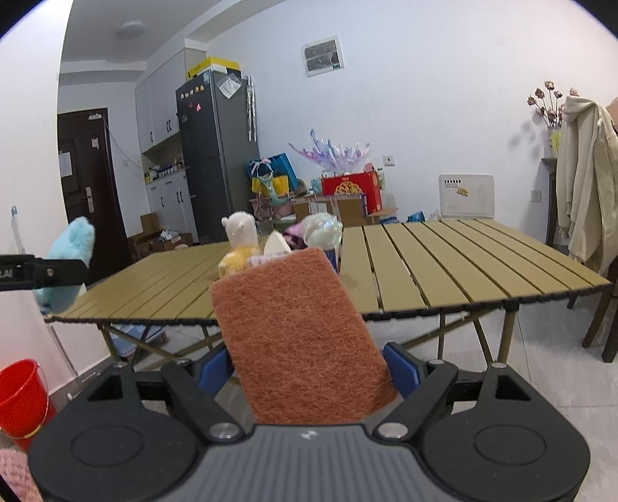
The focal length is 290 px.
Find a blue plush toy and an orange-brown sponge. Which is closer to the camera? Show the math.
Blue plush toy: at (76, 243), depth ~ 16.0 cm
Orange-brown sponge: at (308, 360), depth ~ 12.1 cm
Comparison: 12.1 < 16.0
Closer to the camera: orange-brown sponge
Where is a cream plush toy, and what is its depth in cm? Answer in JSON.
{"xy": [241, 231], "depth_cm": 49.8}
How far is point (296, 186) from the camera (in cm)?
249.7
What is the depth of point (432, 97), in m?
1.746
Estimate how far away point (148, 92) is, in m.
2.691
